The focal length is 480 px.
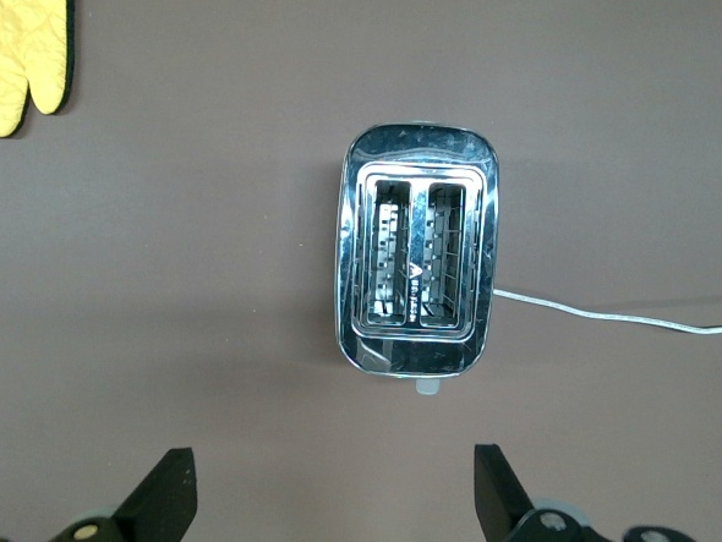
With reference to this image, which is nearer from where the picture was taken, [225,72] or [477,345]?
[477,345]

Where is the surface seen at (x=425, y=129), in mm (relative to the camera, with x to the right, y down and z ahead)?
(61, -135, 452)

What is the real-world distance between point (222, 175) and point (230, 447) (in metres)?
0.378

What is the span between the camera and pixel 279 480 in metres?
0.666

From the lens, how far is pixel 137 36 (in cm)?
62.5

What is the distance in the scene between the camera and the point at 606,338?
640mm

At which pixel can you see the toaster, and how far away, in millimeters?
(417, 268), 464 millimeters

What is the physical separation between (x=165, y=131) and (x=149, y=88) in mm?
59

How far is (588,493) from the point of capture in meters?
0.657

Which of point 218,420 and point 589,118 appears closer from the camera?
point 589,118

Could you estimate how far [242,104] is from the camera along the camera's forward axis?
0.628 m

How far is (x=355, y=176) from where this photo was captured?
0.454 meters

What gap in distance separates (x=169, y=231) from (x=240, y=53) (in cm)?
25.4

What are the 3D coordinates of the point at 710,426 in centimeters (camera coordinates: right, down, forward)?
(48.8, 21.7, 64.5)

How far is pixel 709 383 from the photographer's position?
2.101 ft

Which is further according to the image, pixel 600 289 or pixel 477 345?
pixel 600 289

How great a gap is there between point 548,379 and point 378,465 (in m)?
0.266

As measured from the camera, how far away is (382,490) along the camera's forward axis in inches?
26.15
